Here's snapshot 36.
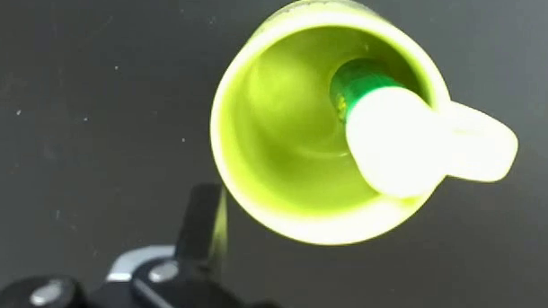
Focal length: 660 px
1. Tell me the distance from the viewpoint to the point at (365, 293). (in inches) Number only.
14.3
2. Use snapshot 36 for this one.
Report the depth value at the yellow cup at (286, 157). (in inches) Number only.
12.3
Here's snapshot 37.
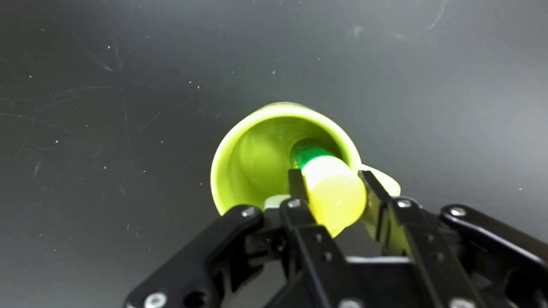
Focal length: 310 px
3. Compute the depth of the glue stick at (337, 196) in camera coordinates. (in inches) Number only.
6.0
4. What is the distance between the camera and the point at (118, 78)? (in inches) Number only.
10.3
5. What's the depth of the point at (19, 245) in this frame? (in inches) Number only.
11.6
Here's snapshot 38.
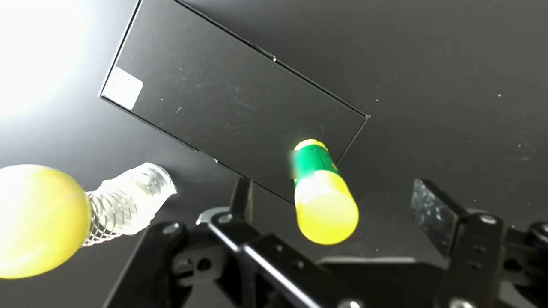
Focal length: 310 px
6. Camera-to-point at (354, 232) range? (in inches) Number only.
14.5
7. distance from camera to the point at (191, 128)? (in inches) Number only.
10.3
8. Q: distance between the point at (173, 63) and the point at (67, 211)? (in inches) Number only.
5.2
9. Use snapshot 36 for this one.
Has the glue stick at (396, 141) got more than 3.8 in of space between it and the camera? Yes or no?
yes
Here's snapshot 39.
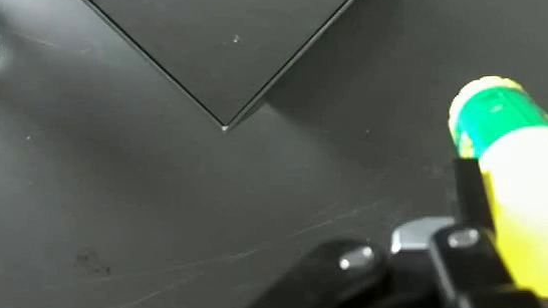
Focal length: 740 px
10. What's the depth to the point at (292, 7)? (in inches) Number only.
11.9
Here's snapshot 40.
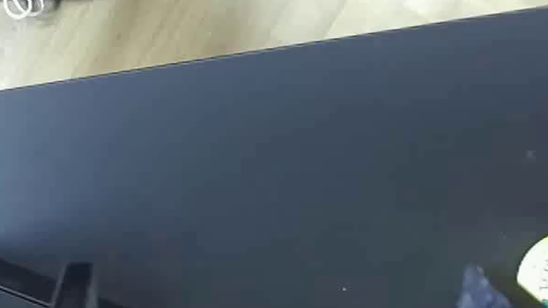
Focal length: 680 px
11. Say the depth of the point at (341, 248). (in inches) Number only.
23.3
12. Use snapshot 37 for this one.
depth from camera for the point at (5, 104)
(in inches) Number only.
10.5
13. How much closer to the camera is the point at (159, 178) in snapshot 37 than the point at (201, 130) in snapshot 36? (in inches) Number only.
2.3
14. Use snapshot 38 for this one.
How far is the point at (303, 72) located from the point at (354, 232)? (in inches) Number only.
7.6
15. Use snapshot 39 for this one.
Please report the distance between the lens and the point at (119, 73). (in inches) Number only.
16.2
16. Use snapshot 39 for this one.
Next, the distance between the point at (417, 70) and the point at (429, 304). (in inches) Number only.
10.6
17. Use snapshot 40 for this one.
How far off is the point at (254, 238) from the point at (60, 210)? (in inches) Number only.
6.5
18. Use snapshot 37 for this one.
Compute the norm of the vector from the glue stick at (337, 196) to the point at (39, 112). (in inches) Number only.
10.4
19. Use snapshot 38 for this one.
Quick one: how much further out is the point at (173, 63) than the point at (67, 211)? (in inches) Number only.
1.5
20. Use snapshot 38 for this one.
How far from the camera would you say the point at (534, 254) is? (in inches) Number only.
4.3
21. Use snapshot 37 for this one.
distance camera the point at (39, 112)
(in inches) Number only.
10.6
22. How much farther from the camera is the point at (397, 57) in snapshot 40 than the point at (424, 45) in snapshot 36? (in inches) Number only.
10.7
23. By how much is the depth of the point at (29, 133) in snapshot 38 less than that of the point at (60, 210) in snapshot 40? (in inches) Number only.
7.4
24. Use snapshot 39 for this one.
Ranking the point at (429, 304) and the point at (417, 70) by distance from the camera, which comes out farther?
point at (417, 70)
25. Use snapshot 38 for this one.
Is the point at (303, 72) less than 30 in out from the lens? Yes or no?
yes
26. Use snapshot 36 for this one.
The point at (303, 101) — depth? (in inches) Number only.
12.7
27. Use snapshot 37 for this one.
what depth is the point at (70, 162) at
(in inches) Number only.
10.9
